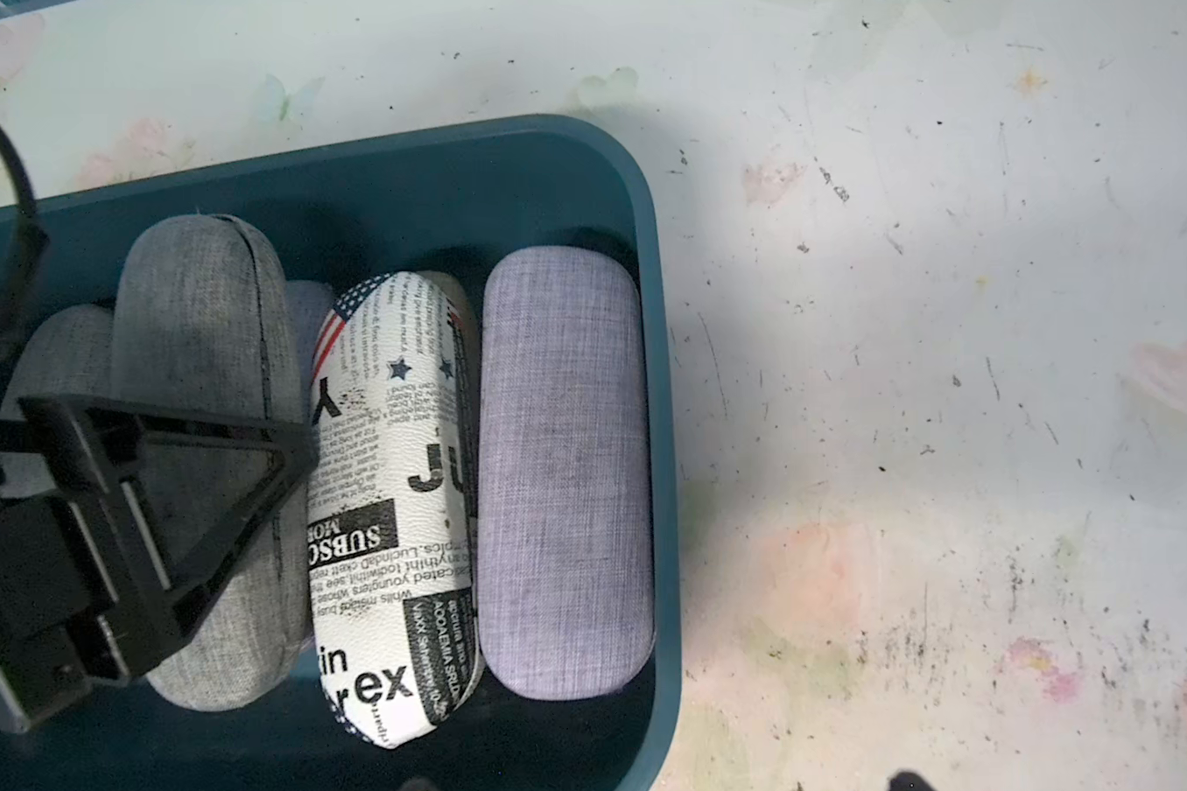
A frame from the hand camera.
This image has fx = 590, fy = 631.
In the photo, the grey case at pixel x=201, y=356 appears, relative to the lavender case at pixel x=569, y=485, more to the left.
In order to be centred horizontally, the newspaper-print case at pixel x=396, y=503 would have to be shifted to the right.
the on-screen vertical direction for getting the lavender case at pixel x=569, y=485 to the grey case at pixel x=201, y=356 is up
In image terms, the vertical direction the grey case at pixel x=201, y=356 must move to reach the newspaper-print case at pixel x=396, y=503 is down.
